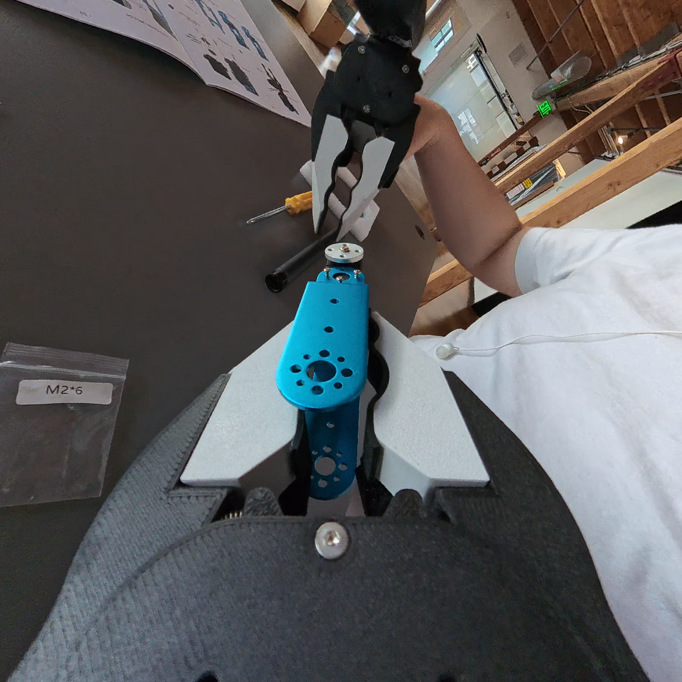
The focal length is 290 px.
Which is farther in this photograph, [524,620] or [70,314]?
[70,314]

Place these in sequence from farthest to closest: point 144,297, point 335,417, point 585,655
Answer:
point 144,297
point 335,417
point 585,655

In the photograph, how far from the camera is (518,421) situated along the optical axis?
0.232 m

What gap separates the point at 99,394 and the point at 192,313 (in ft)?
0.220

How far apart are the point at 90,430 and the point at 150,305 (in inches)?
2.84

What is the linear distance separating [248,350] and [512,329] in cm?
25.4

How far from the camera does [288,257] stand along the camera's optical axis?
272 millimetres

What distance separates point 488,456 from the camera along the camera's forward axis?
68 mm

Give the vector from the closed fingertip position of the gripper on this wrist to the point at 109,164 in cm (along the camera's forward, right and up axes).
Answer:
(3.1, -14.8, 9.9)

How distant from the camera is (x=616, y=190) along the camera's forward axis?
6.136 ft

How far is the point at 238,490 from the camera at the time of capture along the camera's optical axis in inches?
2.49

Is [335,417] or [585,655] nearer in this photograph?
[585,655]

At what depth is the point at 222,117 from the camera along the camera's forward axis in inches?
11.43

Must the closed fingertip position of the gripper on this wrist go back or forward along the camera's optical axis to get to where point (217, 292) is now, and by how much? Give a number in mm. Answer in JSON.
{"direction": "forward", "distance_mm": 48}

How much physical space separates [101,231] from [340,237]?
20.2cm

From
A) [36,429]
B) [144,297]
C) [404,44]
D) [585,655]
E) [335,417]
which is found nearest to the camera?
[585,655]

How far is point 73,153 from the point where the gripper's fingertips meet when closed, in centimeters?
18.7

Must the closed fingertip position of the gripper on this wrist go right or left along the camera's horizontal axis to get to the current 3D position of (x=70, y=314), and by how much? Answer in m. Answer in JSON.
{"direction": "left", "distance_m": 0.130}

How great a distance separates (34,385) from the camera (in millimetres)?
119

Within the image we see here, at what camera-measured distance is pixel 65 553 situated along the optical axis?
0.350 ft

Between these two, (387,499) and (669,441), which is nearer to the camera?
(387,499)

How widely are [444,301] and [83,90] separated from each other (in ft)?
13.776

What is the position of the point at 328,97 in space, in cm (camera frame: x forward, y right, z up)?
(25.6, -1.1, 21.8)

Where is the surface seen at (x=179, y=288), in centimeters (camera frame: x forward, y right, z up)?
(18.3, -10.3, 3.3)

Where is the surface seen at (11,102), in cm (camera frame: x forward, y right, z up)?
(15.8, -18.2, 13.2)

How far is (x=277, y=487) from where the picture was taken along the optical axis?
0.072m

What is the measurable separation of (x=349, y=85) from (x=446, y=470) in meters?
0.314
